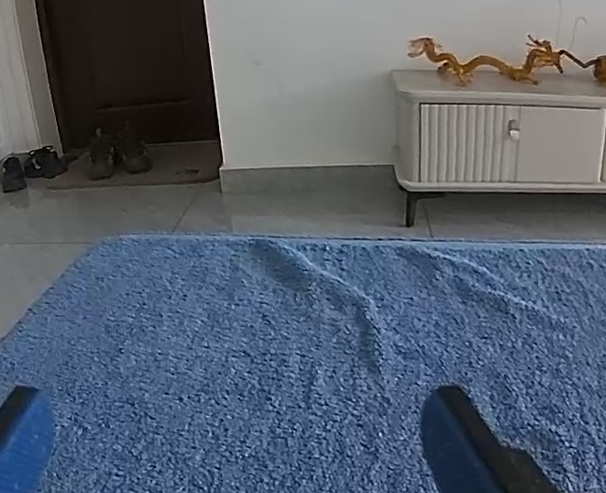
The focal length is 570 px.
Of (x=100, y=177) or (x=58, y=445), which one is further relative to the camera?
(x=100, y=177)

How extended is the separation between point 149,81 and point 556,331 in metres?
2.299

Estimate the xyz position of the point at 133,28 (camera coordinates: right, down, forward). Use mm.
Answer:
(-733, -969, 2277)

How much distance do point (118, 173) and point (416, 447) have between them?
6.831 ft

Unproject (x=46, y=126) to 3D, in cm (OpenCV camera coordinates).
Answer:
(-120.6, -57.3, 242.8)

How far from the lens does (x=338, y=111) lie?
1.765 metres

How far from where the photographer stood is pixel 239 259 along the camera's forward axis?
1.775ft

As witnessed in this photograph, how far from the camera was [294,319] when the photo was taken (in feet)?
1.487

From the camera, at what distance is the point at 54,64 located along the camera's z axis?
2.383 m

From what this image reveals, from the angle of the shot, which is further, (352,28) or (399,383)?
(352,28)

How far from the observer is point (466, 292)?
0.471 metres

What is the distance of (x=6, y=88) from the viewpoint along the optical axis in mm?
2209

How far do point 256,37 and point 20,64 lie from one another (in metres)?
1.229

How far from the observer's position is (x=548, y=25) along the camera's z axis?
1555 mm

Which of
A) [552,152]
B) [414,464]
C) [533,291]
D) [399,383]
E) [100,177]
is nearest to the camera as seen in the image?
[414,464]

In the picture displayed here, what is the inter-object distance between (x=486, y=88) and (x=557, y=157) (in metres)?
0.289

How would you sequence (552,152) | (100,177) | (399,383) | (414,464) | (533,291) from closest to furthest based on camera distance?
(414,464) → (399,383) → (533,291) → (552,152) → (100,177)

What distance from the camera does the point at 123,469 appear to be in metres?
0.314

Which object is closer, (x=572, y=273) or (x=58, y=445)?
(x=58, y=445)

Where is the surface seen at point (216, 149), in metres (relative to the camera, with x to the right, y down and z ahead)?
(-0.359, -0.409, 2.324)

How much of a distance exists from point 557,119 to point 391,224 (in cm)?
57.5

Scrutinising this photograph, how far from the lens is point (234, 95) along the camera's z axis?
5.896 ft

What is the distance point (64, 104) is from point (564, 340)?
2584 mm
